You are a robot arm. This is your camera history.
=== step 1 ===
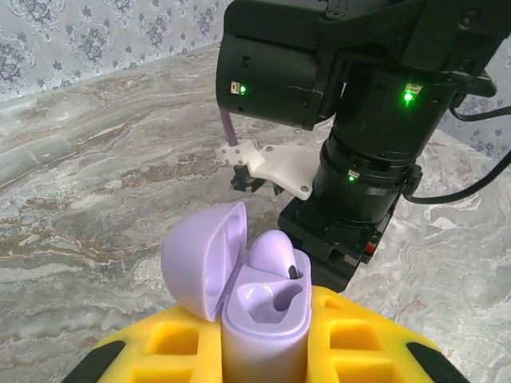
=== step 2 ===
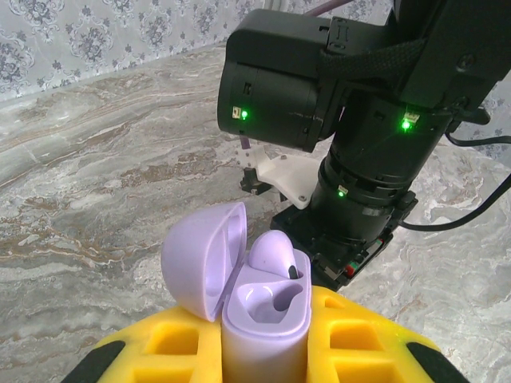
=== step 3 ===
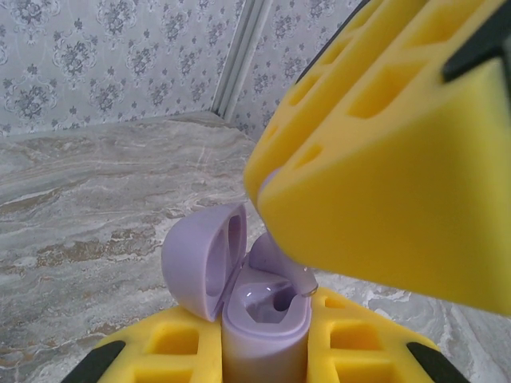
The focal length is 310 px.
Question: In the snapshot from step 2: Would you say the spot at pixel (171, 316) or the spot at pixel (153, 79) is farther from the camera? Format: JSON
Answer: {"estimate": "spot at pixel (153, 79)"}

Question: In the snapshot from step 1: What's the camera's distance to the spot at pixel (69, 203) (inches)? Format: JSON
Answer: {"estimate_in": 12.5}

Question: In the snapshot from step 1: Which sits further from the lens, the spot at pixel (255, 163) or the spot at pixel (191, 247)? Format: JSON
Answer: {"estimate": "spot at pixel (255, 163)"}

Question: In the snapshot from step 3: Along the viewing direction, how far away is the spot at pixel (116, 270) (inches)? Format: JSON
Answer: {"estimate_in": 12.6}

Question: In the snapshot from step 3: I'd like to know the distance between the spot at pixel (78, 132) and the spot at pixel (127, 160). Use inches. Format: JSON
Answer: {"estimate_in": 3.7}

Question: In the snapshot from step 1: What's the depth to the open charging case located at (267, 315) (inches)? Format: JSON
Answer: {"estimate_in": 3.1}

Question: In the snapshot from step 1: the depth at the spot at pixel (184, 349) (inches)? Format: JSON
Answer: {"estimate_in": 2.8}

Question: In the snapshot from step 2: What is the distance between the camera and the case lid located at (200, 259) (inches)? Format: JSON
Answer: {"estimate_in": 2.6}

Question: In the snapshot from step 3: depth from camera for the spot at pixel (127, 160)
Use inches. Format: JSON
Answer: {"estimate_in": 18.6}

